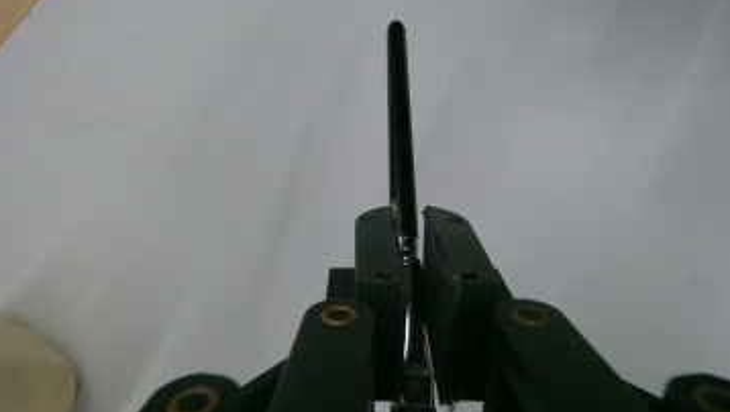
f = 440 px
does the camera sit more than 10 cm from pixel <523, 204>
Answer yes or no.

yes

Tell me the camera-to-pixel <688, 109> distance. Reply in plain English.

21.4 cm, roughly.

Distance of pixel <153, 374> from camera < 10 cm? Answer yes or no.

no

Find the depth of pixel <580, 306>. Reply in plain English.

19.2 cm from the camera.

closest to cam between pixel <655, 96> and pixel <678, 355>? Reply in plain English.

The closer one is pixel <678, 355>.

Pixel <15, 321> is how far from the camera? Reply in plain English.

The camera is 23.1 cm from pixel <15, 321>.

